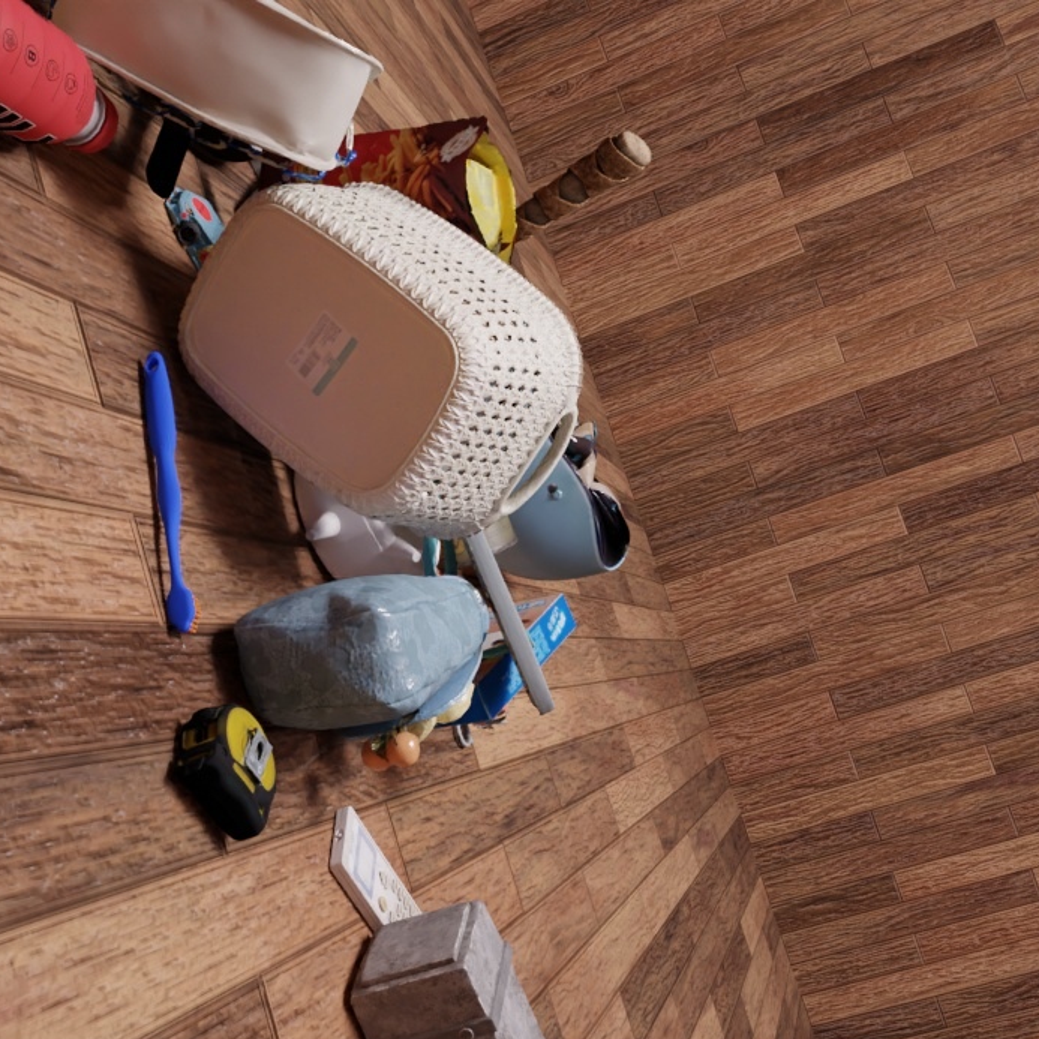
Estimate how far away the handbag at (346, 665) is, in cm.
84.3
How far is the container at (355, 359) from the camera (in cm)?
87.7
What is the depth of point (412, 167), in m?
0.94
